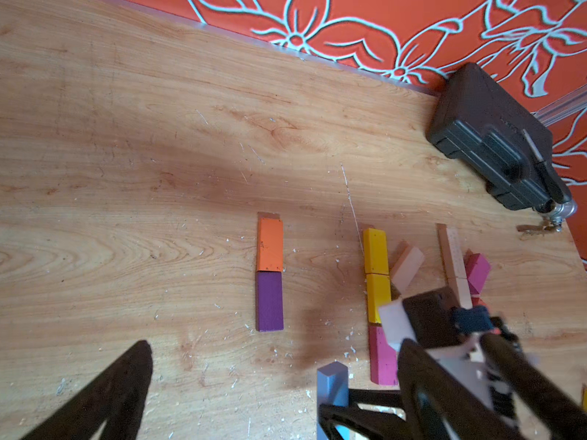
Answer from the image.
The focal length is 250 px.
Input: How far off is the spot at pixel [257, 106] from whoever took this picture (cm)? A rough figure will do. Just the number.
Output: 36
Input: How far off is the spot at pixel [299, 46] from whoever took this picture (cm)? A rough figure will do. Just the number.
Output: 45
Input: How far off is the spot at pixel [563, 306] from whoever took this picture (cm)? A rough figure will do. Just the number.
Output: 51
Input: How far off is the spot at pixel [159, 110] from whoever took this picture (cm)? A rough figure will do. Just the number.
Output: 30
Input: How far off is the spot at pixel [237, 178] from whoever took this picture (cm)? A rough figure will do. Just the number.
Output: 32
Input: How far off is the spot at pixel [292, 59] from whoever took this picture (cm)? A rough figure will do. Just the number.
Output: 42
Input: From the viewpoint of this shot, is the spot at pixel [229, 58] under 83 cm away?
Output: Yes
